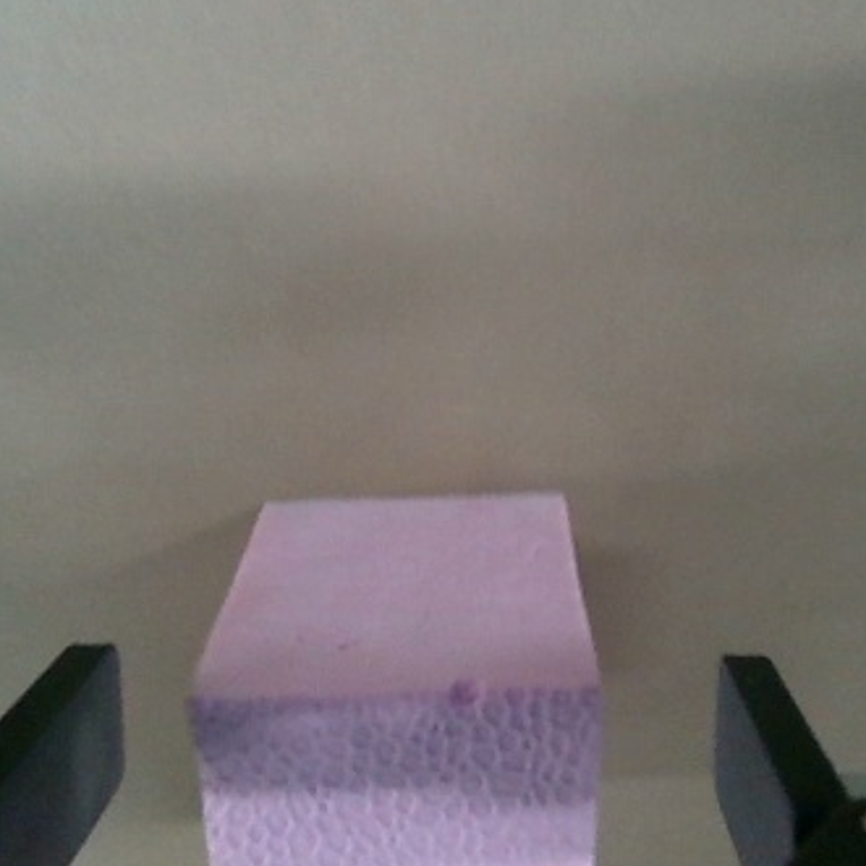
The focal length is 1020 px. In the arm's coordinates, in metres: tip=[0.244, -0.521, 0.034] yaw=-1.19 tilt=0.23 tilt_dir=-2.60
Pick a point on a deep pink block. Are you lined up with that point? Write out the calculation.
Deep pink block: pixel (398, 692)
Spot straight below the gripper: (420, 705)
Gap right in the picture ≈ -0.003 m
Gap up in the picture ≈ 0.015 m
Picture right, in the arm's axes = (cos(yaw), sin(yaw)) = (cos(-1.19), sin(-1.19)) = (0.372, -0.928)
Picture up, in the arm's axes = (-sin(yaw), cos(yaw)) = (0.928, 0.372)
Move = gap right × picture right + gap up × picture up = -0.003 × (0.372, -0.928) + 0.015 × (0.928, 0.372) = (0.013, 0.008) m
Target = tip + move = (0.244, -0.521) + (0.013, 0.008) = (0.257, -0.513) m
Distance to move = √(0.013² + 0.008²) = 0.015 m
Lined up (within 0.02 m)? 0.015 < 0.02, so yes
